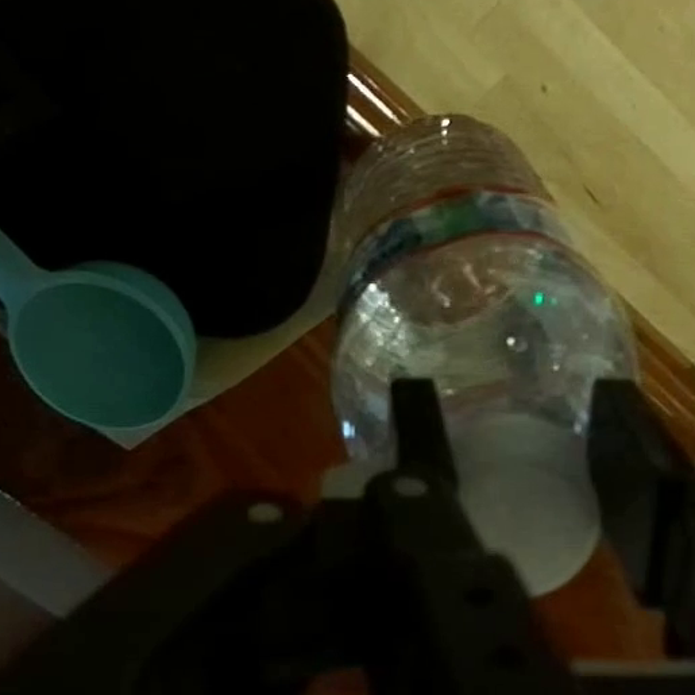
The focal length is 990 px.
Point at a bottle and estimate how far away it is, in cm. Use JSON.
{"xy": [481, 312], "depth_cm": 18.6}
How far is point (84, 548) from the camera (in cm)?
48.0
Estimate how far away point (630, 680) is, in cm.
9.5
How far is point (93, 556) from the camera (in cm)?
48.2
